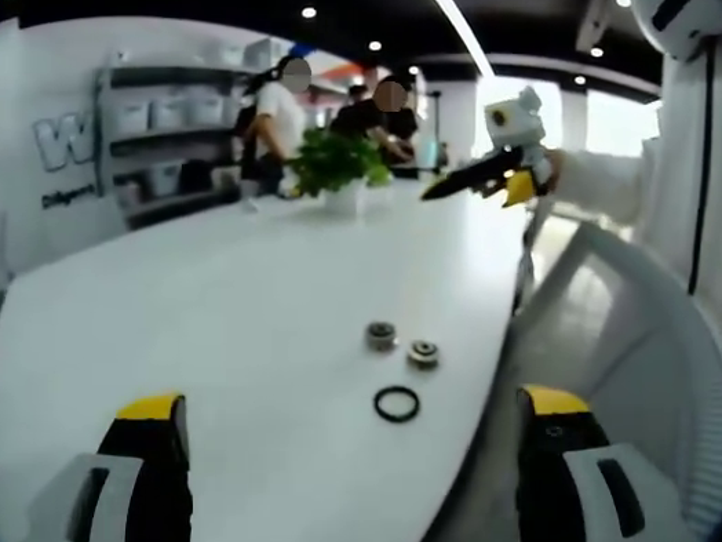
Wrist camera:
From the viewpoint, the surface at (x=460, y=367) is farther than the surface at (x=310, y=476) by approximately 12.9 cm.
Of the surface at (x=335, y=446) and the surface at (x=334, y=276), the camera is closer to the surface at (x=335, y=446).
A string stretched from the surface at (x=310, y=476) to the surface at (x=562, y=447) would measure 20.7 cm.
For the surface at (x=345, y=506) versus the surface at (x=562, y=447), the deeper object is the surface at (x=345, y=506).
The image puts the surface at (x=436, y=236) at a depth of 79.5 cm.
